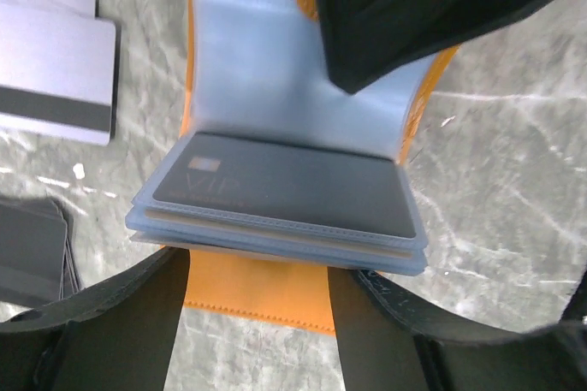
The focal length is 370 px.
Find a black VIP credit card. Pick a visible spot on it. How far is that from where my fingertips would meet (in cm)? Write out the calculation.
Where the fingertips would meet: at (256, 251), depth ≈ 14.9 cm
Black VIP credit card: at (327, 188), depth ≈ 13.0 cm
Ahead = object depth − fingertip depth = 13.0 − 14.9 = -1.9 cm
Right of the fingertips ≈ 2.6 cm
Down from the fingertips ≈ -2.4 cm
Distance = √(ahead² + right² + down²) = √((-1.9)² + 2.6² + (-2.4)²) = 4.0 cm
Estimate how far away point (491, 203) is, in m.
0.174
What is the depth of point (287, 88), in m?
0.153
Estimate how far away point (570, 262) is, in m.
0.179
